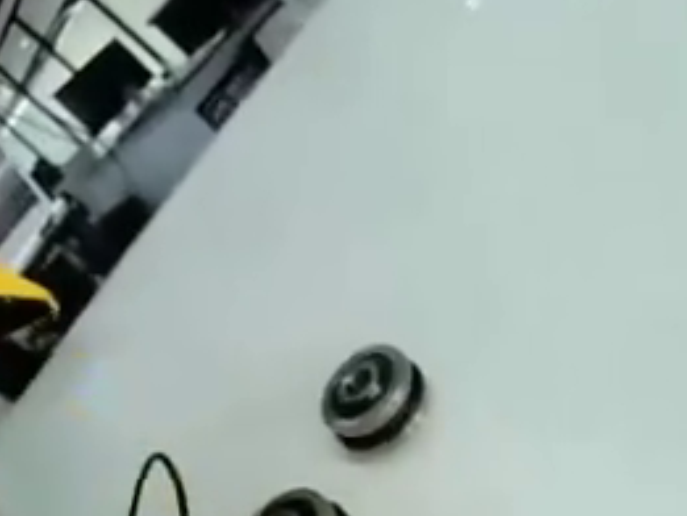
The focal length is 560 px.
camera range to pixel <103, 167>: 259 centimetres
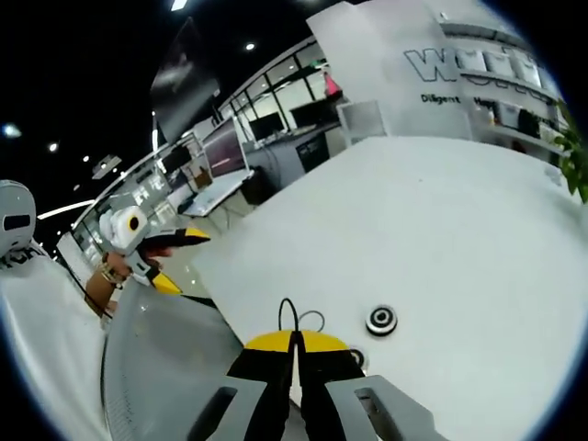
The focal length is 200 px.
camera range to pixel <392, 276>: 28 centimetres
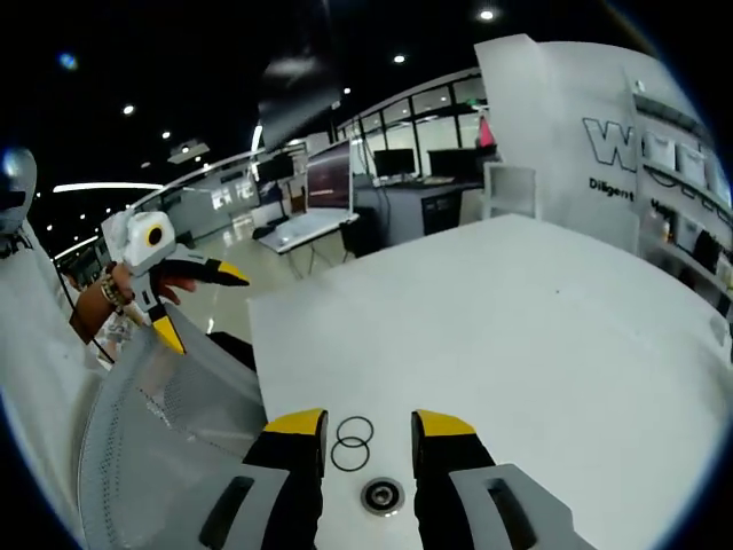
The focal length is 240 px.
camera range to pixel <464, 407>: 26 centimetres
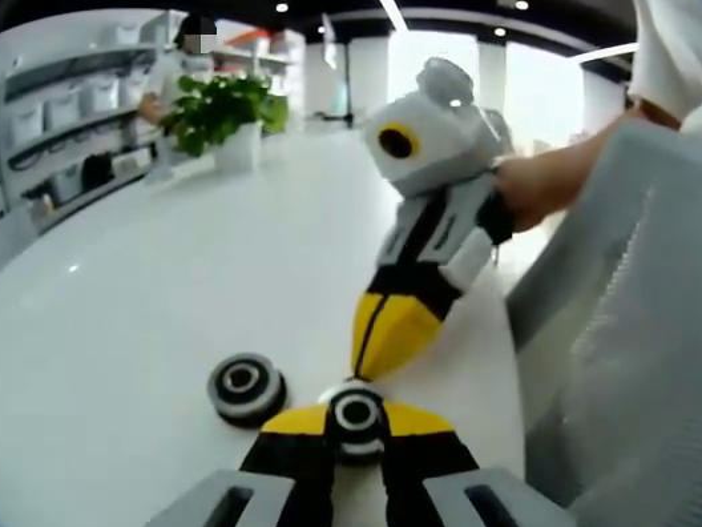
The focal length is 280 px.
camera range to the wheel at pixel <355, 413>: 12 centimetres
